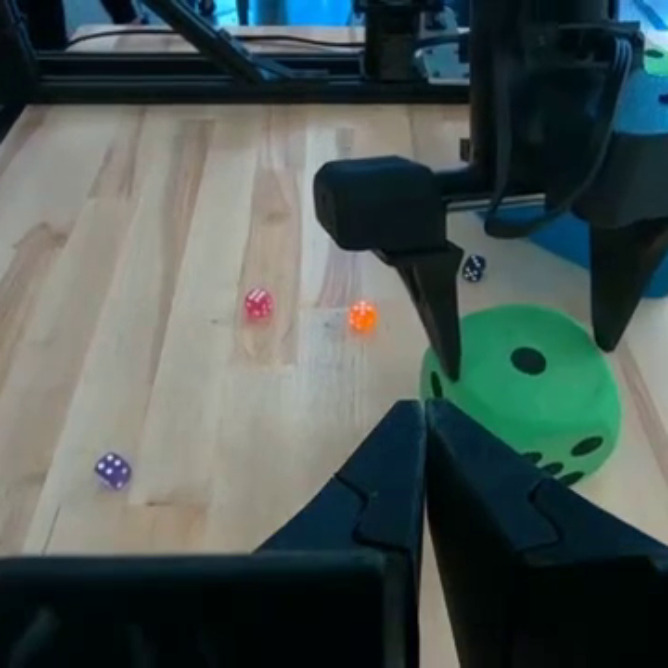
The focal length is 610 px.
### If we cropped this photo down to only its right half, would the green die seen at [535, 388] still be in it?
Yes.

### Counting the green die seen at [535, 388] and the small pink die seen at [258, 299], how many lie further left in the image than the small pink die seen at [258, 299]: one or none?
None.

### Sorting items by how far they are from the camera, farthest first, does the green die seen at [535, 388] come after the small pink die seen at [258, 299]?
Yes.

